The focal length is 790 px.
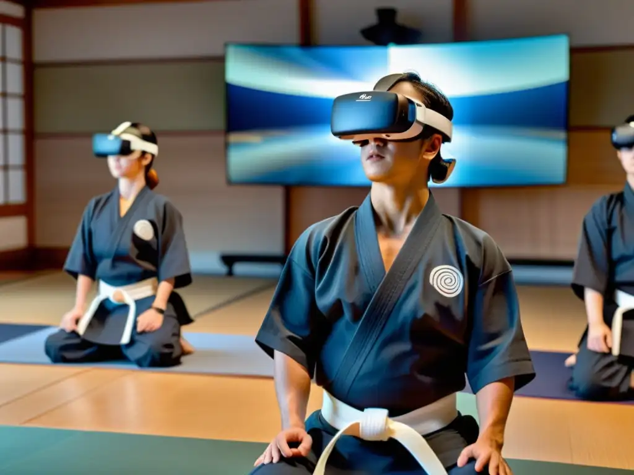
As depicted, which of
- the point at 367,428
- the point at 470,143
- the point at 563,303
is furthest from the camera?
the point at 470,143

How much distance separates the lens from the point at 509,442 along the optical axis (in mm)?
2477

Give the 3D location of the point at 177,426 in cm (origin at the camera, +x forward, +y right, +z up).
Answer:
(263, -47, -63)

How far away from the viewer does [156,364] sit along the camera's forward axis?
135 inches

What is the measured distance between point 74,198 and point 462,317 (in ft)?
20.7

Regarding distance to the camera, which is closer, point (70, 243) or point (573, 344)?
point (573, 344)

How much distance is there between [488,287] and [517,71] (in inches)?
187

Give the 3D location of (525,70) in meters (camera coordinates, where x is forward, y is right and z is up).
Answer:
(5.93, 1.57, 1.26)

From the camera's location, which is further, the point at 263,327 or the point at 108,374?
the point at 108,374

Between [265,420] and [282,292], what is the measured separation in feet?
3.74

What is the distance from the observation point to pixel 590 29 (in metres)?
6.05

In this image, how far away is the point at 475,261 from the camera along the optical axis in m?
1.57

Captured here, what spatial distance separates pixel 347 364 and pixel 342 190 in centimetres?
521

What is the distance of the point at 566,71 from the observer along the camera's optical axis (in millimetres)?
5781

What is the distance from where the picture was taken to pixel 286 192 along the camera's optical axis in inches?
267

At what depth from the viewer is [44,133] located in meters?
7.33

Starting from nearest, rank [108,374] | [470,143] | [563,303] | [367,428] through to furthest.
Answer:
[367,428] → [108,374] → [563,303] → [470,143]

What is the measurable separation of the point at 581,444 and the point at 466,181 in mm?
3887

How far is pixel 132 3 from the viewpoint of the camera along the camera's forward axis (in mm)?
6977

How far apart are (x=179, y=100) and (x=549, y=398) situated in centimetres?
479

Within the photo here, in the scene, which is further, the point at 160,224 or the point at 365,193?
the point at 365,193

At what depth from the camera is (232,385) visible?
3143mm

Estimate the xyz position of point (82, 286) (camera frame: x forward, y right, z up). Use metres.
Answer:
(3.68, -1.10, -0.23)
